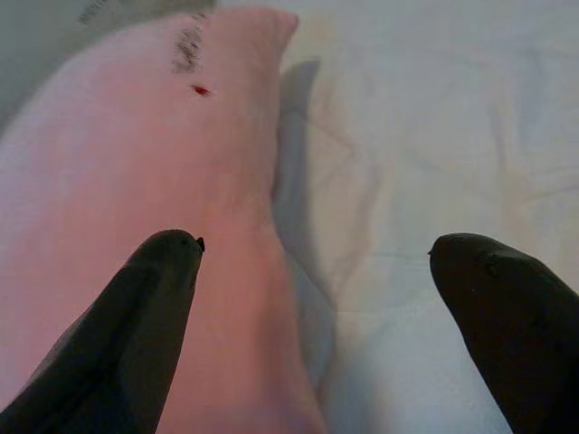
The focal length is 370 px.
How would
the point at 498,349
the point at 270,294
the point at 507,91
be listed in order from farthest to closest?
1. the point at 507,91
2. the point at 270,294
3. the point at 498,349

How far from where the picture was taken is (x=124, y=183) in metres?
0.210

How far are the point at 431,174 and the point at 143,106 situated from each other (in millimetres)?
205

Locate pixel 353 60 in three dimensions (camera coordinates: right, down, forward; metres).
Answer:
(0.067, -0.161, 0.384)

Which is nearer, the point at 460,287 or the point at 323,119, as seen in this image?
the point at 460,287

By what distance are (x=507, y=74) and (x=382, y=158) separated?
0.113 meters

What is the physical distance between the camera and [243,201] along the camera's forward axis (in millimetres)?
228

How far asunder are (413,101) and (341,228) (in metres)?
0.131

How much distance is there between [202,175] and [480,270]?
169 millimetres

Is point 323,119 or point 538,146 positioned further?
point 323,119

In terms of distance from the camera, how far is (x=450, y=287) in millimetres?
95

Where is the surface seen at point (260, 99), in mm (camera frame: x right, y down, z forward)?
(-23, -91, 290)

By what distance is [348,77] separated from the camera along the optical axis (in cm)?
37.2

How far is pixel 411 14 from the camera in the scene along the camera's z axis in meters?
0.381

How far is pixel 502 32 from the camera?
30.7cm

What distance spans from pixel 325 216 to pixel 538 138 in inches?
6.00

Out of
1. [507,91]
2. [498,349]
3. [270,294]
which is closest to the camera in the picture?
[498,349]

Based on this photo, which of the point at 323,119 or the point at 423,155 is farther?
the point at 323,119

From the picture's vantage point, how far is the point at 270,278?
0.711 feet

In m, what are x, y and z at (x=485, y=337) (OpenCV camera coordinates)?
(0.044, 0.028, 0.082)

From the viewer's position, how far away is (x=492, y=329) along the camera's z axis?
0.260 feet

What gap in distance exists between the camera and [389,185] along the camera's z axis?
275 millimetres

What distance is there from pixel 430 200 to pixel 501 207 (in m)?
0.043
